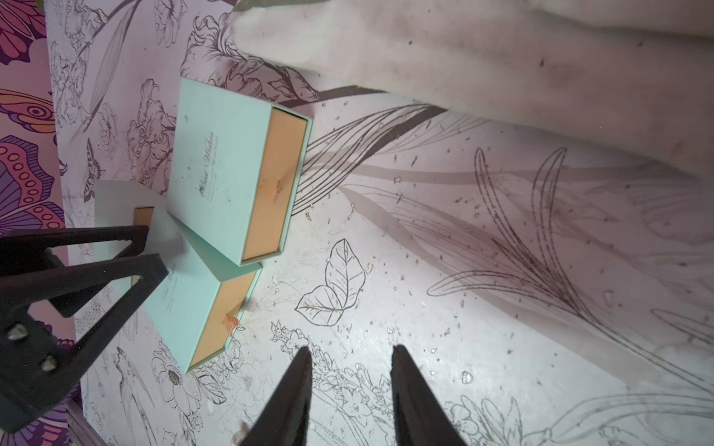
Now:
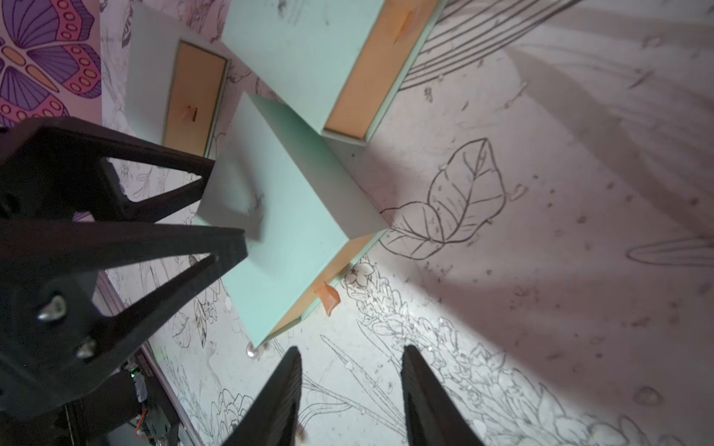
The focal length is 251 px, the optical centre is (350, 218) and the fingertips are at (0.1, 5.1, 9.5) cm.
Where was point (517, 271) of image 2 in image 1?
[384, 318]
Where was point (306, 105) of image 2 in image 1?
[228, 250]
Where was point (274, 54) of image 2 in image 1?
[202, 218]
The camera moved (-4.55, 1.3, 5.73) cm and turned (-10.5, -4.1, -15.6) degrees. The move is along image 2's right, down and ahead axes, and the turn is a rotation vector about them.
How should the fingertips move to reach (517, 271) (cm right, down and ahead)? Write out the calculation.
Match in image 1: (384, 318)
Lens distortion: small
Without the rotation = (384, 318) rotated by (10.5, 4.1, 15.6) degrees = (379, 276)
Shift in x = 379 - 517 = -138 px
Pixels from centre = 379 - 350 = 29 px
Depth = (focal length * move right - pixels from centre * move ahead) / shift = (251 * (-4.55) - 29 * 5.73) / (-138) = (-1142.05 - 166.17) / (-138) = -1308.22 / (-138) = 9.5 cm
Right of the camera = (x - centre x) * depth / focal length = (517 - 350) * 9.5 / 251 = 6.3 cm
Down from the camera = (y - centre y) * depth / focal length = (271 - 218) * 9.5 / 251 = 2.0 cm
Offset = (right, down, depth) - fingertips = (6.3, 2.0, 9.5) - (0.1, 5.1, 9.5) = (6.2, -3.1, 0.0) cm
Between the fingers? no
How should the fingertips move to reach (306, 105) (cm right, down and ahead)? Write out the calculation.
Match in image 1: (228, 250)
Lens distortion: small, but non-square pixels can throw off triangulation
Estimated depth: about 10.3 cm
Right of the camera: about -1.8 cm
Down from the camera: about -4.3 cm
Offset = (right, down, depth) - fingertips = (-1.8, -4.3, 10.3) - (0.1, 5.1, 9.5) = (-1.9, -9.4, 0.8) cm
Between the fingers? no
